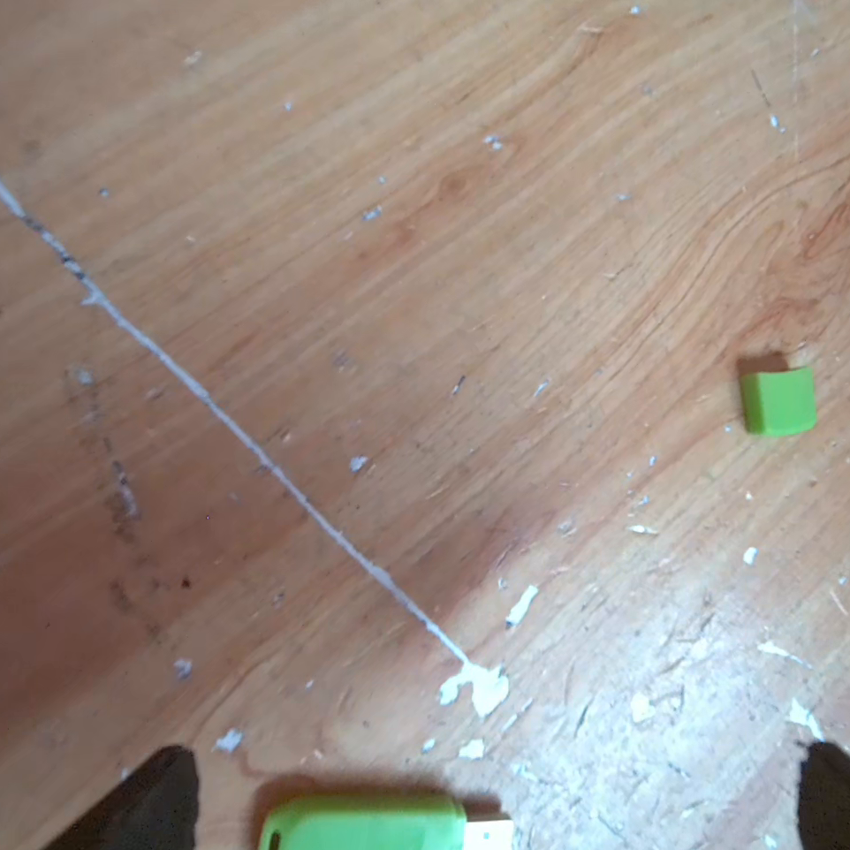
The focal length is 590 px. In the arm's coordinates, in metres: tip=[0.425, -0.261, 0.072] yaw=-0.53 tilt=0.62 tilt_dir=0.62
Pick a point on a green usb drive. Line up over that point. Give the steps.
Green usb drive: pixel (344, 847)
Spot straight below the gripper: (443, 684)
Offset right in the image ≈ -0.022 m
Offset up in the image ≈ -0.028 m
Image right, in the arm's axes = (cos(yaw), sin(yaw)) = (cos(-0.53), sin(-0.53)) = (0.863, -0.506)
Image up, in the arm's axes = (-sin(yaw), cos(yaw)) = (0.506, 0.863)
Move = offset right * image right + offset up * image up = -0.022 * (0.863, -0.506) + (-0.028) * (0.506, 0.863) = (-0.033, -0.013) m
Goal = tip + move = (0.425, -0.261) + (-0.033, -0.013) = (0.392, -0.274) m
Distance to move = sqrt((-0.033)^2 + (-0.013)^2) = 0.035 m
Lined up before moving (within 0.02 m)? 0.035 >= 0.02, so no
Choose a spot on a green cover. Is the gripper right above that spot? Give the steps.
Green cover: pixel (780, 402)
Spot straight below the gripper: (443, 684)
Offset right in the image ≈ 0.090 m
Offset up in the image ≈ 0.066 m
Image right, in the arm's axes = (cos(yaw), sin(yaw)) = (cos(-0.53), sin(-0.53)) = (0.863, -0.506)
Image up, in the arm's axes = (-sin(yaw), cos(yaw)) = (0.506, 0.863)
Move = offset right * image right + offset up * image up = 0.090 * (0.863, -0.506) + 0.066 * (0.506, 0.863) = (0.111, 0.011) m
Goal = tip + move = (0.425, -0.261) + (0.111, 0.011) = (0.536, -0.250) m
Distance to move = sqrt(0.111^2 + 0.011^2) = 0.112 m
Lined up (within 0.02 m)? 0.112 >= 0.02, so no
